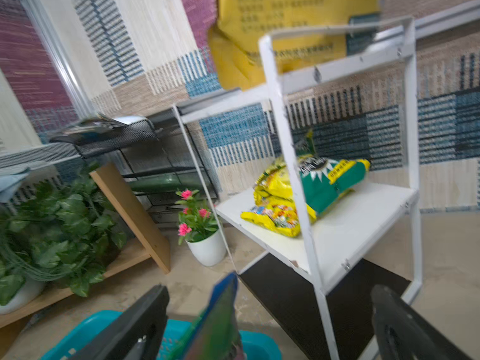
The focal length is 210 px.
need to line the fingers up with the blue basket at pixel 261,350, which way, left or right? That's left.
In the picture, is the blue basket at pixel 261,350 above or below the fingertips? The blue basket at pixel 261,350 appears below the fingertips in the picture.
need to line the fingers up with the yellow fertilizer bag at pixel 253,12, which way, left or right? That's left.
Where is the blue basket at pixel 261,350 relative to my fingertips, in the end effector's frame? Move 0.01 m left, 0.18 m down and 0.07 m forward.
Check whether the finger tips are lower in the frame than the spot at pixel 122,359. No.
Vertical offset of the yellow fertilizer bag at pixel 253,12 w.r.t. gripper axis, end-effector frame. Approximately 0.12 m up.
